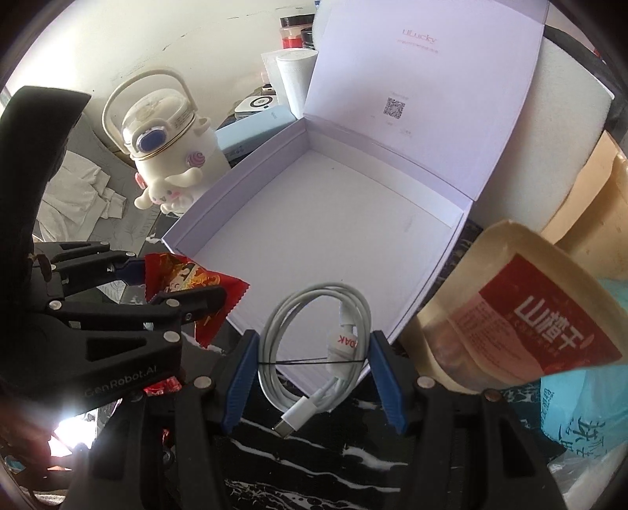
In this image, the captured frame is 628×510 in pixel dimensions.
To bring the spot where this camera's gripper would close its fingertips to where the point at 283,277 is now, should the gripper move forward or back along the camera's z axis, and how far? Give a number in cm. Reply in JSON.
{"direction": "forward", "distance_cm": 10.2}

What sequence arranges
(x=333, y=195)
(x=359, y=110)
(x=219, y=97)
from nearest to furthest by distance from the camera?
(x=359, y=110) < (x=333, y=195) < (x=219, y=97)

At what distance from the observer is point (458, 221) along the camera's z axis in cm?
20.4

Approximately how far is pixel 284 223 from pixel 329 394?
7.39 inches

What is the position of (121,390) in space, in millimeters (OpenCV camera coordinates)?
(-67, 42, 57)

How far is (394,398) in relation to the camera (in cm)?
7.6

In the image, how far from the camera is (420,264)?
21.9 cm

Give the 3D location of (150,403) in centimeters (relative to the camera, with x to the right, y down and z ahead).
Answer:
(-5.8, 4.8, 6.3)

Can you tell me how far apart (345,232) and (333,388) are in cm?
16.7

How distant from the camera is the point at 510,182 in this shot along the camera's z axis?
0.166 meters

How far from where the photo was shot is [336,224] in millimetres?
246

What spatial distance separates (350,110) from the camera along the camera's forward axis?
0.696 feet

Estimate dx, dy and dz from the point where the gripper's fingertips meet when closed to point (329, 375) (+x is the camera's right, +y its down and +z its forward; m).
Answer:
(0.013, 0.053, 0.065)

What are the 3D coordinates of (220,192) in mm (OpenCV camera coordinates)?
(-97, -83, 232)

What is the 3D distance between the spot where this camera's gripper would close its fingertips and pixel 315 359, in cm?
8.0

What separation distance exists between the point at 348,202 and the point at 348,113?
0.100 metres

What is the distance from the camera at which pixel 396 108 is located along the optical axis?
7.13 inches

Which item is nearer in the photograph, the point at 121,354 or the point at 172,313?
the point at 121,354

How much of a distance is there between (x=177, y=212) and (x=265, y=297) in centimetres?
13.7

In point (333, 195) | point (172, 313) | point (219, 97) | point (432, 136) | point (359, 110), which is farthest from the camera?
point (219, 97)

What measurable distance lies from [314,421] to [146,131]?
291 mm

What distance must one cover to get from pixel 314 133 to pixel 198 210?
16.7 centimetres

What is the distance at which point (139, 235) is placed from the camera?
0.631 metres

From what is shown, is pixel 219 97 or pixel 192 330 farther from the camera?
pixel 219 97

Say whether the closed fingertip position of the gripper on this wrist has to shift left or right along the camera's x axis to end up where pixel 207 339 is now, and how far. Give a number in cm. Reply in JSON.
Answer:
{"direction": "left", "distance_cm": 6.9}

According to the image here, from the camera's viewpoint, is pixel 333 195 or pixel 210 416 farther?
pixel 333 195

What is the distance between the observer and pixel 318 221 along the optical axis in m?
0.250
